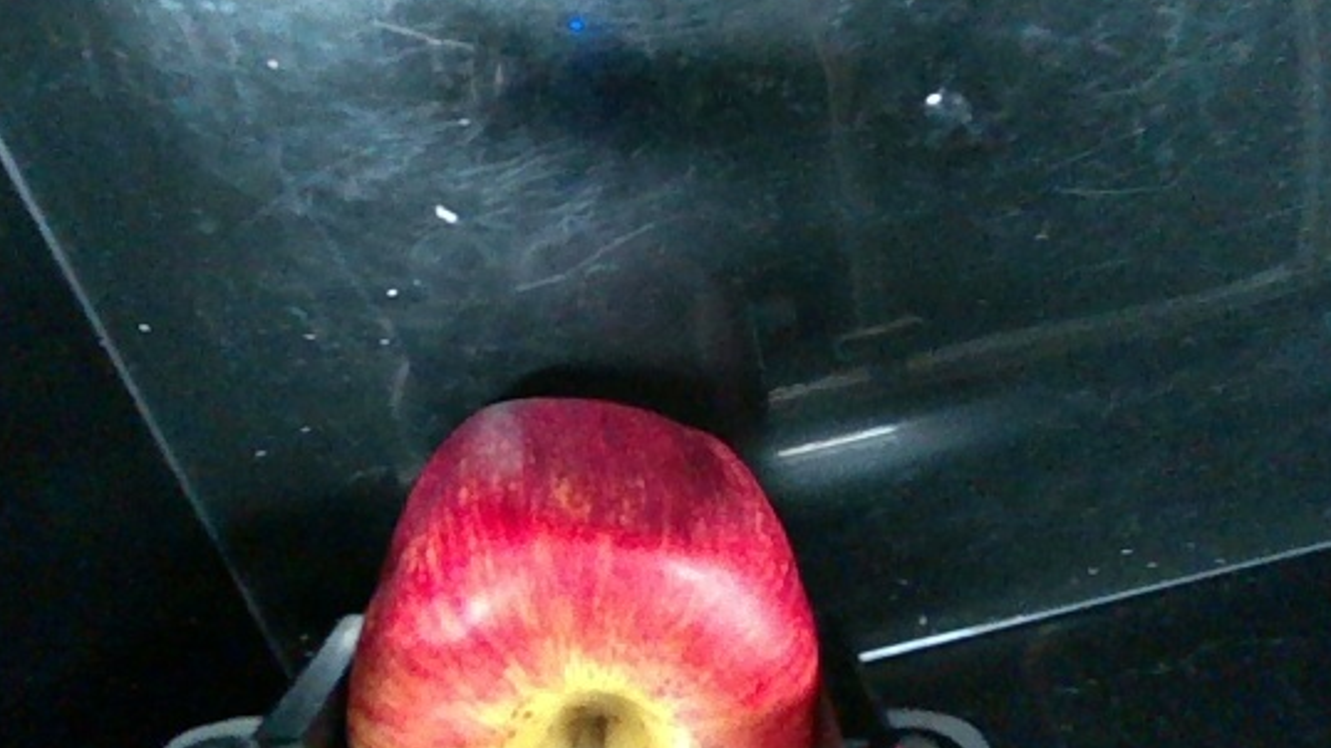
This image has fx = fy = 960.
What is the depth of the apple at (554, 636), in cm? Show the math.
Physical size ≈ 6.1 cm
Opposite edges: (360, 636), (816, 636)
Size in the image = 816 - 360 = 456 px
Distance from the camera = focal length * physical size / size in the image = 960 * 6.1 / 456 = 12.8 cm
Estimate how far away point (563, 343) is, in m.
0.170
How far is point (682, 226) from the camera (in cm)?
16.3
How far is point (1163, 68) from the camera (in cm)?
15.6
